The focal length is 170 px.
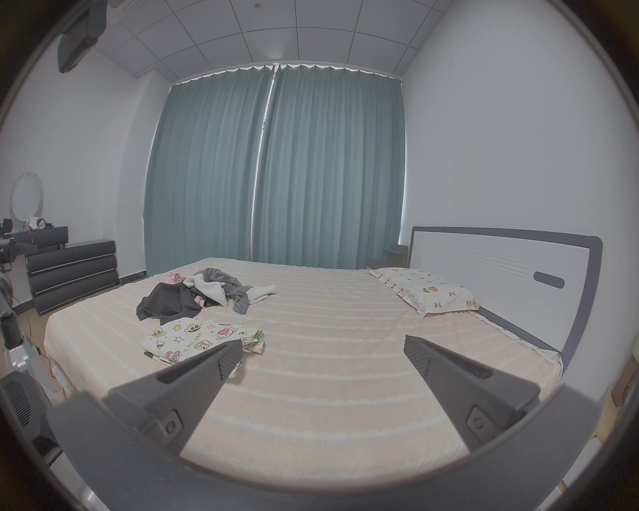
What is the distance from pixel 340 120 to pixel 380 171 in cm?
73.0

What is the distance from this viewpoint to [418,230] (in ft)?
4.774

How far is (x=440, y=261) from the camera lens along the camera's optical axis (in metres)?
1.114

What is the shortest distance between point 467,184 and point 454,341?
0.976m

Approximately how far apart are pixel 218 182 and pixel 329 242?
1410 millimetres

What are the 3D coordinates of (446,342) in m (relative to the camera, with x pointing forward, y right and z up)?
(0.481, 0.449, -0.303)

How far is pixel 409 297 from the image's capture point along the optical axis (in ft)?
2.677

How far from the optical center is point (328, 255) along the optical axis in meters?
1.845

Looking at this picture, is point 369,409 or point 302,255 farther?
point 302,255

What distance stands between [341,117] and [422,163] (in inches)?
40.08

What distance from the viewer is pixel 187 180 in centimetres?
165.3

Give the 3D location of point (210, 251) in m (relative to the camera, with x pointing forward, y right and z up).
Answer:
(1.785, -1.256, 0.052)

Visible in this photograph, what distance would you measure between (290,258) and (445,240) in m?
1.438

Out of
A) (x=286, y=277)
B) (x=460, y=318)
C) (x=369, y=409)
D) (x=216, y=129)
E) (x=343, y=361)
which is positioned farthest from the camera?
(x=216, y=129)

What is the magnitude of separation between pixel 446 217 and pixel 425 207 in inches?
12.39

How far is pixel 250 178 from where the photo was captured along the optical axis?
1671mm

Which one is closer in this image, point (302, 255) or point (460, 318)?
point (460, 318)

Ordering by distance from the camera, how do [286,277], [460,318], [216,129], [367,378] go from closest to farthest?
[367,378] < [460,318] < [286,277] < [216,129]

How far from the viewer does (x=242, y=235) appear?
1767mm

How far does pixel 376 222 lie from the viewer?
71.78 inches

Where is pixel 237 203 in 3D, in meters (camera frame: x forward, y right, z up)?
(1.698, -0.871, 0.560)

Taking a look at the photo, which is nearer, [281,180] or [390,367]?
[390,367]

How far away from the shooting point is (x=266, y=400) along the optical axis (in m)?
0.278
